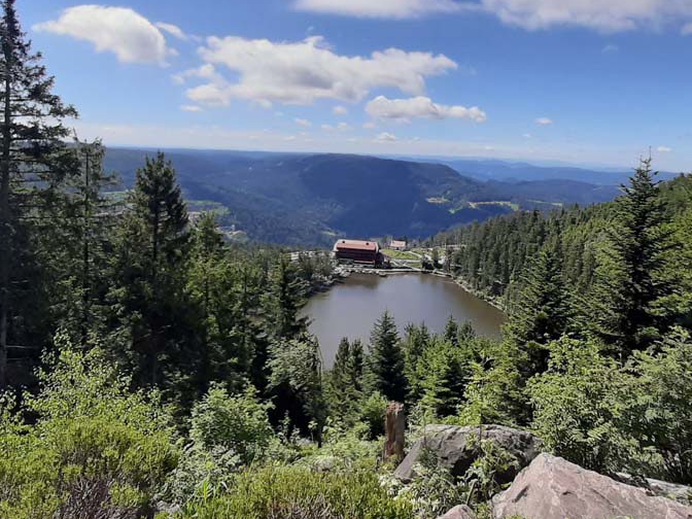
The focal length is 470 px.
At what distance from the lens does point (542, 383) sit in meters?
9.29

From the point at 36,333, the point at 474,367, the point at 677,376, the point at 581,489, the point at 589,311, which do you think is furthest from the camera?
the point at 36,333

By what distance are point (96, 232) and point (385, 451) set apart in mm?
14550

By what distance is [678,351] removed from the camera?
8122 mm

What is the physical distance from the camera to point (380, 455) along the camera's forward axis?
10.3 m

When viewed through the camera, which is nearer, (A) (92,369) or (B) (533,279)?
(A) (92,369)

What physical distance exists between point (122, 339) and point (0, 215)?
18.8ft

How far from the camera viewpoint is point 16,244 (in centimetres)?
1607

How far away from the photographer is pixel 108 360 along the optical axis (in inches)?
694

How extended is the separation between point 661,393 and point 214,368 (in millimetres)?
16818

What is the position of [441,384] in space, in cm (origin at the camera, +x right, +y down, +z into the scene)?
(475, 561, 2345)

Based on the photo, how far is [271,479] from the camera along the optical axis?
4603 millimetres

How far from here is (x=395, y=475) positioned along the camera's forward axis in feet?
27.6

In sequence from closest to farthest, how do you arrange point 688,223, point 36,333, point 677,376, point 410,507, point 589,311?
point 410,507 < point 677,376 < point 589,311 < point 36,333 < point 688,223

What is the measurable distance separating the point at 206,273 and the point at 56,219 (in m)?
7.80

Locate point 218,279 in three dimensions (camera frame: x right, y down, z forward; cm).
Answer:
(-621, 64, 2492)

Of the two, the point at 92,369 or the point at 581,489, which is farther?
the point at 92,369

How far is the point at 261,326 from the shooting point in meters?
31.4

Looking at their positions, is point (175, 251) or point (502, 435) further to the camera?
point (175, 251)

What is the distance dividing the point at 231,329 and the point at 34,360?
927 centimetres

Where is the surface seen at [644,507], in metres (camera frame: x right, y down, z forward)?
(3.70, 2.93, 6.06)

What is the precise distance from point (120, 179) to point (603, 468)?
1785 cm

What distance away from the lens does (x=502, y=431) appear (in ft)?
27.4
